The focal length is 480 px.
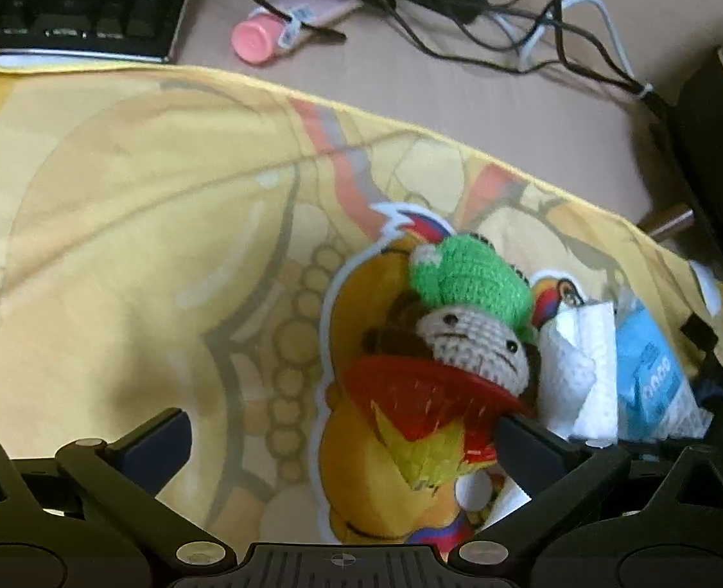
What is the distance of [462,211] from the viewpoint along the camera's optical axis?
0.270 metres

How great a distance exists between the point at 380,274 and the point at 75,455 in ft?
0.557

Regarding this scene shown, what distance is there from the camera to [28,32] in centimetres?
18.4

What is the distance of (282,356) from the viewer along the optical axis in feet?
0.655

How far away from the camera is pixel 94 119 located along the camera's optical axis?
0.664ft

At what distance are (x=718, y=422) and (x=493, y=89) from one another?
313 millimetres

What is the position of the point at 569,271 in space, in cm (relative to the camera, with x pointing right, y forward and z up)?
(13.5, 29.0, 1.5)

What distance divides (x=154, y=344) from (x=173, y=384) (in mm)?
18

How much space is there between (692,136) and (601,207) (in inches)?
4.04

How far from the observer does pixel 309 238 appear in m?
0.225

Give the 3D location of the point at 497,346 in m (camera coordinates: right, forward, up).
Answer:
(0.051, 0.175, -0.019)

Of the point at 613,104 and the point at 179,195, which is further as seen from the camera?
the point at 613,104

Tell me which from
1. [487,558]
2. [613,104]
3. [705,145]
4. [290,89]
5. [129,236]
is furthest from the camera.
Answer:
[613,104]

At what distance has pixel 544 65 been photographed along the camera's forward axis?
0.377 metres

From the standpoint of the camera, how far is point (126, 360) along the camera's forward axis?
0.173 meters

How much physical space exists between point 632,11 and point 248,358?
46.2cm

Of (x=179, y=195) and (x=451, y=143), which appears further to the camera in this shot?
(x=451, y=143)

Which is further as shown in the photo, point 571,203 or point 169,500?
point 571,203

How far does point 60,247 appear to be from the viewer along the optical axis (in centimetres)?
17.6

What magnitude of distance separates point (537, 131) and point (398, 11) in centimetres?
14.4

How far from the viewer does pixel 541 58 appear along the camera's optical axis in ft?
1.277

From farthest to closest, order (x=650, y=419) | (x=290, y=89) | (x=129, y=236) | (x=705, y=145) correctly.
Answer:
(x=705, y=145) > (x=290, y=89) > (x=650, y=419) > (x=129, y=236)

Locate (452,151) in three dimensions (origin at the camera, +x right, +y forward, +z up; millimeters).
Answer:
(57, 286, 88)
